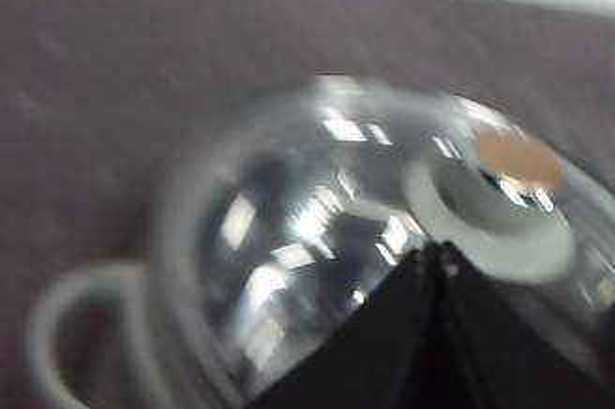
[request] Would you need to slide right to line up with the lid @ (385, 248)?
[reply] no
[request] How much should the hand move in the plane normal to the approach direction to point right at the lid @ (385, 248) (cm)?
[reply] 2.2 cm to the left, 12.9 cm down
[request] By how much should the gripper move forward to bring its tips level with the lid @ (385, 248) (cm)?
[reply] 22.5 cm
